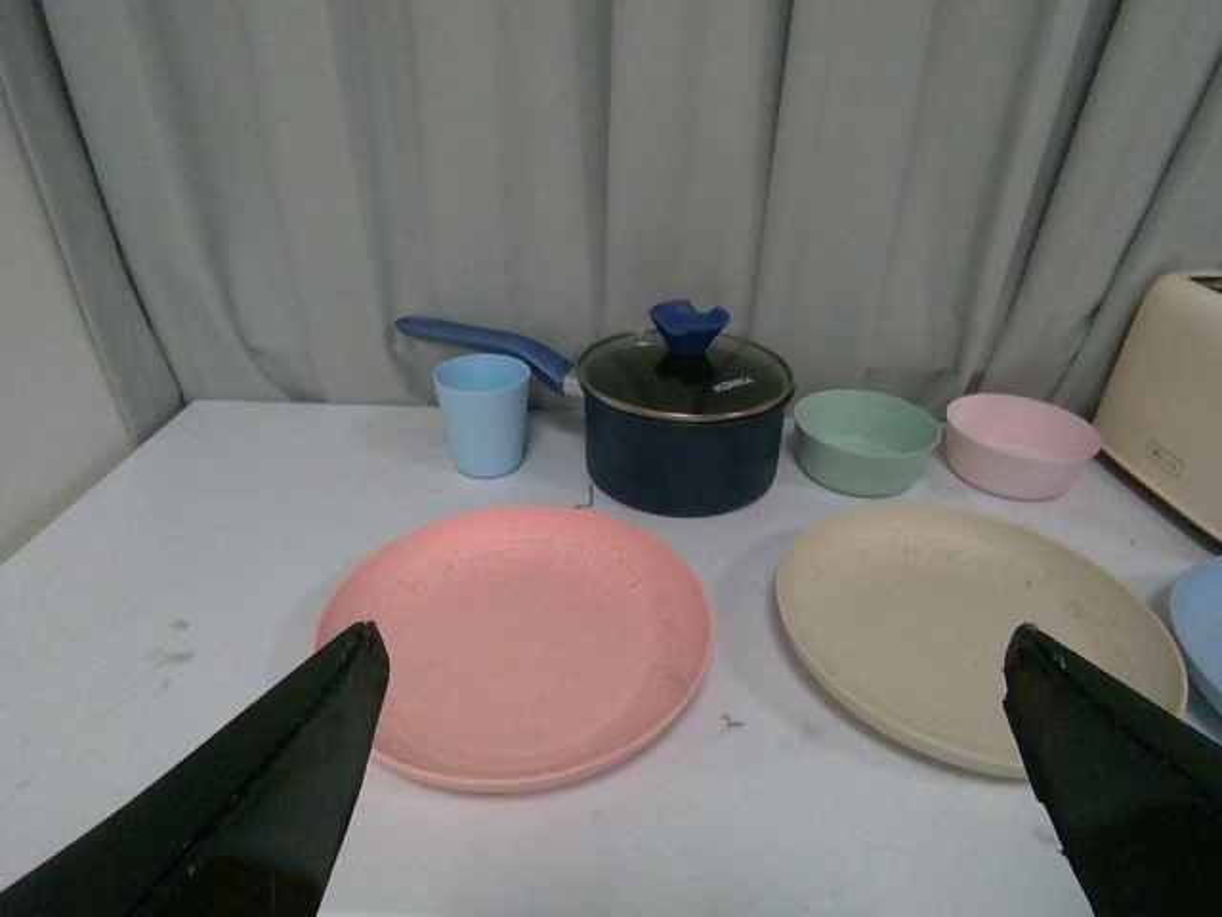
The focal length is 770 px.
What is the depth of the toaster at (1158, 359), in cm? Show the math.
Physical size ≈ 17.5 cm
Endpoints: (1158, 279), (1158, 495)
Size in pixels = 495 − 279 = 216 px
Distance from the camera = focal length × physical size / size in pixels = 770 × 17.5 / 216 = 62.4 cm
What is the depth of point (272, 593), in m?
0.503
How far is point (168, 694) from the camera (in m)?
0.428
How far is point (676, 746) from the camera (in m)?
0.401
